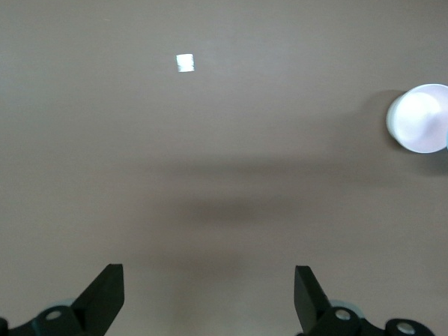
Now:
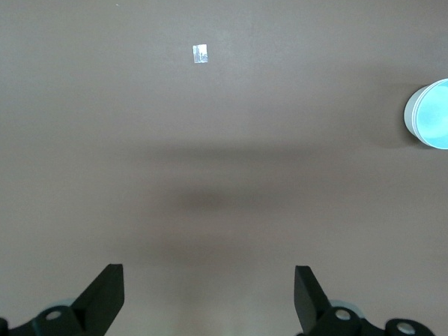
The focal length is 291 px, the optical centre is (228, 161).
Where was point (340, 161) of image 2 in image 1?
[324, 166]
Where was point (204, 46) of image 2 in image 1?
[189, 55]
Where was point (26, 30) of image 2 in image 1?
[22, 43]
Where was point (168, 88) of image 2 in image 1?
[155, 96]
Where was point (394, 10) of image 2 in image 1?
[372, 18]
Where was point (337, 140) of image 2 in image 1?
[321, 145]
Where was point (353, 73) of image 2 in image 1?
[335, 79]
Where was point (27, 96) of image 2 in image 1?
[23, 105]
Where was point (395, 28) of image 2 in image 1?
[373, 35]
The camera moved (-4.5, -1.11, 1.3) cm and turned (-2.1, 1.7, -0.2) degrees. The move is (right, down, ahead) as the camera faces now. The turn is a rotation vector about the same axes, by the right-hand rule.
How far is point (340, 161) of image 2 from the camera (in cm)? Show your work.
In image 1: (324, 166)
Lens distortion: small
Without the rotation = (324, 166) rotated by (2.1, -1.7, 0.2) degrees = (315, 156)
Shift in x = 315 - 340 = -25 px
Pixels from centre = 315 - 228 = 87 px
Depth = (focal length · move right - pixels from centre · move ahead) / shift = (291 · (-4.5) - 87 · 1.3) / (-25) = (-1309.5 - 113.1) / (-25) = -1422.6 / (-25) = 56.9 cm
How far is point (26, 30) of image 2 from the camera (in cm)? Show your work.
In image 1: (22, 43)
Lens distortion: small
Without the rotation = (22, 43) rotated by (2.1, -1.7, 0.2) degrees = (6, 27)
Shift in x = 6 - 26 = -20 px
Pixels from centre = 6 - 228 = -222 px
Depth = (focal length · move right - pixels from centre · move ahead) / shift = (291 · (-4.5) - (-222) · 1.3) / (-20) = (-1309.5 - (-288.6)) / (-20) = -1020.9 / (-20) = 51.0 cm
